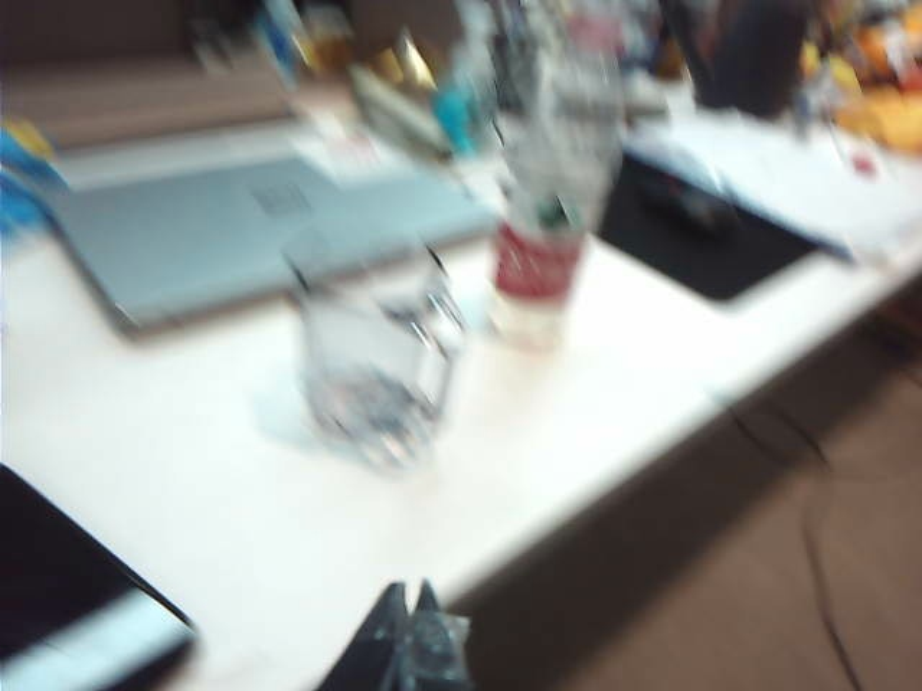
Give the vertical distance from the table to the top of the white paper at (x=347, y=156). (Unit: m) 0.021 m
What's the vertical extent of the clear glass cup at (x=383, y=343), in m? 0.098 m
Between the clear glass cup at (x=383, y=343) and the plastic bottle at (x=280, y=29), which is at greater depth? The plastic bottle
